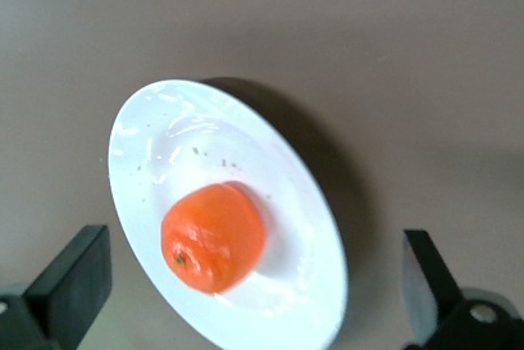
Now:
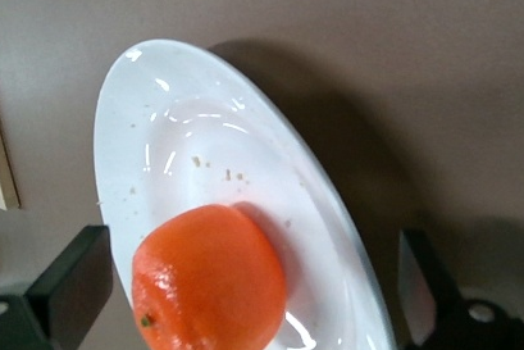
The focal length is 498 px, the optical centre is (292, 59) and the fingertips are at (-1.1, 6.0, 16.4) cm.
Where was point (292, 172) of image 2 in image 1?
[278, 167]
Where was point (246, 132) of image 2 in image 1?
[241, 137]
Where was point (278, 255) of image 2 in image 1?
[259, 215]
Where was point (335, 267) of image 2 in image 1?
[303, 224]
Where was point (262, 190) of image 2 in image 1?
[251, 175]
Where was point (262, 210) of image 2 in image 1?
[249, 187]
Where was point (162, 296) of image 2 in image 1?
[192, 244]
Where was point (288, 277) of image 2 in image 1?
[266, 229]
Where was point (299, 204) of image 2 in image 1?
[279, 185]
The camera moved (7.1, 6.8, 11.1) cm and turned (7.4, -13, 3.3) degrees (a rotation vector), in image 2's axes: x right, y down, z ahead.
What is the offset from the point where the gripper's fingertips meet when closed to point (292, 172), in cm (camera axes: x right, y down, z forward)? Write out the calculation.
In image 1: (278, 167)
Lens distortion: small
Without the rotation = (278, 167) rotated by (-7.4, 13, -3.3) degrees = (403, 237)
Shift in x = 403 - 292 = 111 px
Pixels from centre = 403 - 292 = 111 px
Depth = (focal length * move right - pixels from centre * move ahead) / shift = (498 * 7.1 - 111 * 11.1) / 111 = (3535.8 - 1232.1) / 111 = 2303.7 / 111 = 20.8 cm
Right of the camera = (x - centre x) * depth / focal length = (292 - 292) * 20.8 / 498 = 0.0 cm
Down from the camera = (y - centre y) * depth / focal length = (172 - 59) * 20.8 / 498 = 4.7 cm
From the fingertips = (right, down, depth) - fingertips = (0.0, 4.7, 20.8) - (-1.1, 6.0, 16.4) = (1.1, -1.3, 4.4) cm
Would closing now pinch that exact spot? no
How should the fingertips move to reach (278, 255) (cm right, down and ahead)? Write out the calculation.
In image 1: (259, 215)
Lens distortion: small
Without the rotation = (259, 215) rotated by (-7.4, 13, -3.3) degrees = (386, 290)
Shift in x = 386 - 278 = 108 px
Pixels from centre = 386 - 292 = 94 px
Depth = (focal length * move right - pixels from centre * move ahead) / shift = (498 * 7.1 - 94 * 11.1) / 108 = (3535.8 - 1043.4) / 108 = 2492.4 / 108 = 23.1 cm
Right of the camera = (x - centre x) * depth / focal length = (278 - 292) * 23.1 / 498 = -0.6 cm
Down from the camera = (y - centre y) * depth / focal length = (255 - 59) * 23.1 / 498 = 9.1 cm
From the fingertips = (right, down, depth) - fingertips = (-0.6, 9.1, 23.1) - (-1.1, 6.0, 16.4) = (0.5, 3.1, 6.7) cm
Would closing now pinch that exact spot? no
